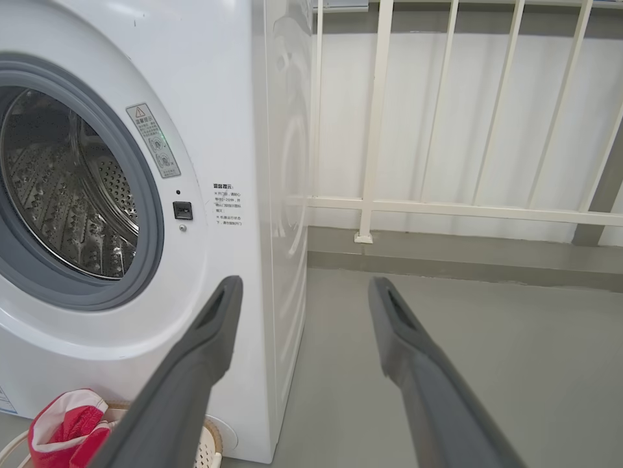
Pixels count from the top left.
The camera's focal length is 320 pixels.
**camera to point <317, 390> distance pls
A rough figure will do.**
The depth is 677 mm.

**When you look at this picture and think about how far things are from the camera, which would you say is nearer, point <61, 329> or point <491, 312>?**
It looks like point <61, 329> is nearer.

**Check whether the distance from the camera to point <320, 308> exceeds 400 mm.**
yes

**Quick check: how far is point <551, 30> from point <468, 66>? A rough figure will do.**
253 mm or so.

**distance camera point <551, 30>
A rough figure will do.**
Roughly 976 mm from the viewpoint.

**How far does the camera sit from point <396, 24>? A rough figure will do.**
1013 mm, roughly.

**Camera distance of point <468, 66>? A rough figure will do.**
It's roughly 1038 mm from the lens.

